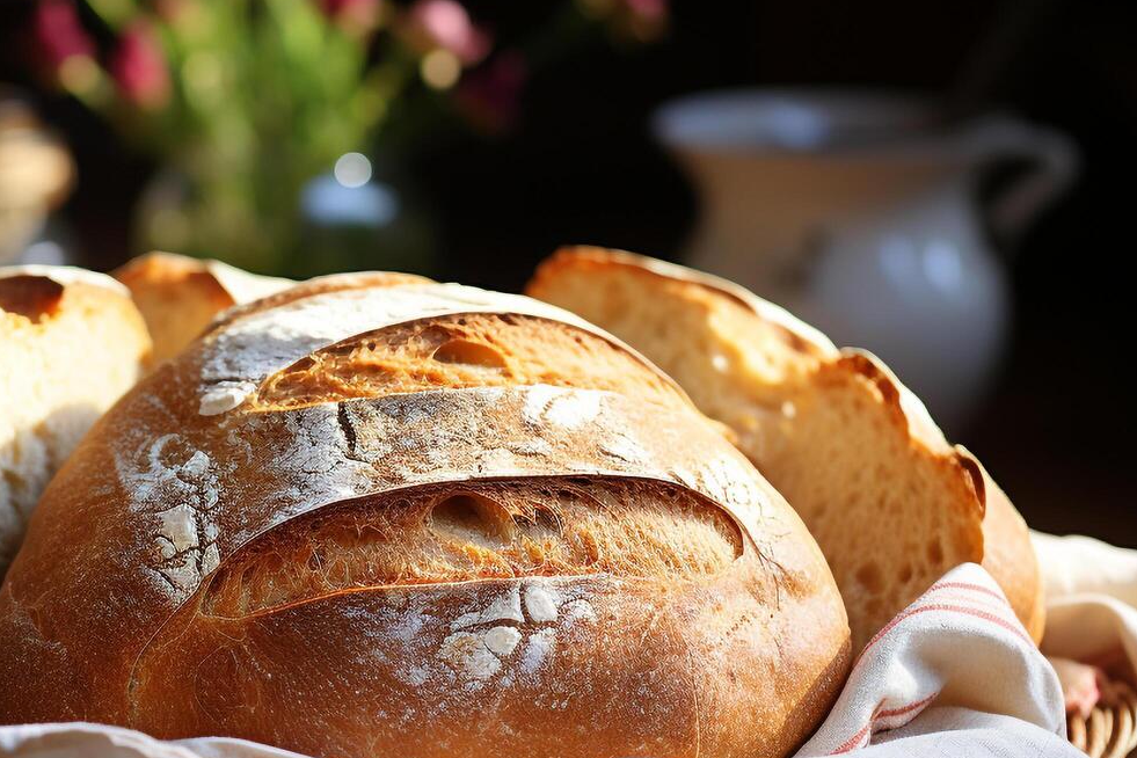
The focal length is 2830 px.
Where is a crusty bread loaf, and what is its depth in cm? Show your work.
Position in the image: (418, 555)
Edge pixels: (31, 531), (830, 578)
Apparent size = sqrt((830 - 31)^2 + (578 - 531)^2) = 800 px
True size: about 23.0 cm
Distance from the camera = focal length * true size / apparent size = 2830 * 23.0 / 800 = 81.4 cm
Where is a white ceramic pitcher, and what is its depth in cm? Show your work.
Position in the image: (871, 220)
Edge pixels: (655, 117), (1005, 289)
Apparent size = sqrt((1005 - 655)^2 + (289 - 117)^2) = 390 px
True size: about 15.8 cm
Distance from the camera = focal length * true size / apparent size = 2830 * 15.8 / 390 = 114.7 cm
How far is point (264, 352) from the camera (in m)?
0.864
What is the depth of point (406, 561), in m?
0.802
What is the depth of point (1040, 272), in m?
1.516
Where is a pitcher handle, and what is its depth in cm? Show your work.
Position in the image: (1033, 179)
Edge pixels: (1005, 247), (1043, 128)
Apparent size = sqrt((1043 - 1005)^2 + (247 - 128)^2) = 125 px
True size: about 5.1 cm
Distance from the camera = focal length * true size / apparent size = 2830 * 5.1 / 125 = 115.5 cm
